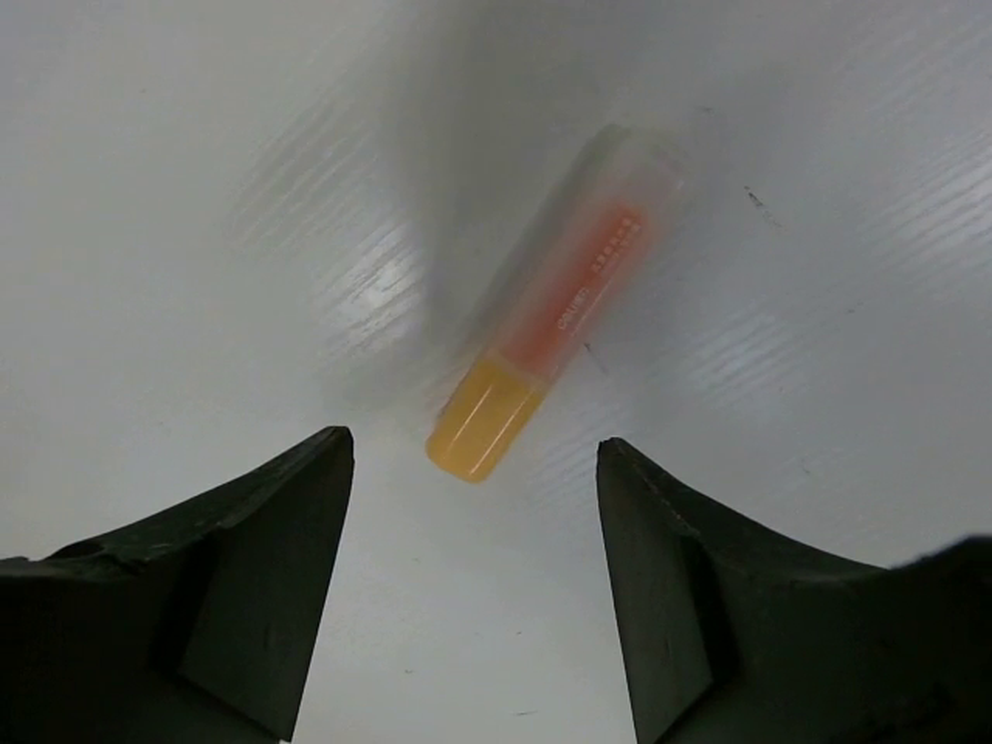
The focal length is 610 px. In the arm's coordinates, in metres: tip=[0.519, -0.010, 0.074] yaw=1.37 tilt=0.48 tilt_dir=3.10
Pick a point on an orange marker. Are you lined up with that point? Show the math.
Orange marker: at (628, 210)
Going straight down, the gripper lands at: (489, 374)
Gap right in the image ≈ 0.039 m
Gap up in the image ≈ 0.050 m
Image right, in the arm's axes = (cos(yaw), sin(yaw)) = (cos(1.37), sin(1.37)) = (0.199, 0.980)
Image up, in the arm's axes = (-sin(yaw), cos(yaw)) = (-0.980, 0.199)
Move = gap right × image right + gap up × image up = 0.039 × (0.199, 0.980) + 0.050 × (-0.980, 0.199) = (-0.041, 0.048) m
Goal = tip + move = (0.519, -0.010) + (-0.041, 0.048) = (0.478, 0.038) m
Distance to move = √((-0.041)² + 0.048²) = 0.063 m
Lined up (within 0.02 m)? 0.063 ≥ 0.02, so no
